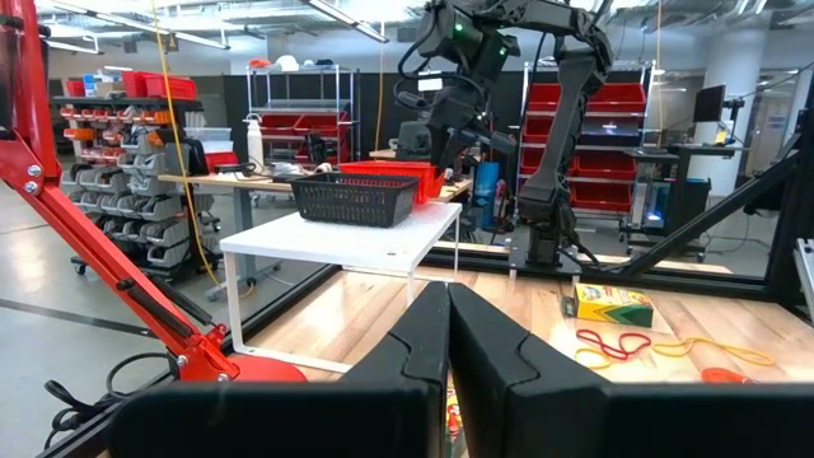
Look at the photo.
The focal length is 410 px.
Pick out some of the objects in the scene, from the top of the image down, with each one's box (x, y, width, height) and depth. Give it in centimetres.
red storage bin: [122, 71, 37, 27]; 249.4 cm
red storage bin: [144, 74, 53, 27]; 251.2 cm
red storage bin: [66, 80, 19, 17]; 276.6 cm
black computer monitor: [693, 85, 32, 37]; 334.8 cm
red storage bin: [294, 112, 53, 25]; 448.5 cm
red storage bin: [261, 113, 42, 23]; 455.2 cm
white bottle: [244, 114, 21, 59]; 263.3 cm
red storage bin: [576, 150, 60, 31]; 374.4 cm
red storage bin: [205, 151, 33, 22]; 254.9 cm
black plastic basket: [291, 173, 127, 55]; 50.2 cm
red storage bin: [571, 182, 61, 29]; 379.4 cm
small white table: [220, 202, 242, 171]; 42.7 cm
yellow rope: [651, 337, 124, 29]; 49.3 cm

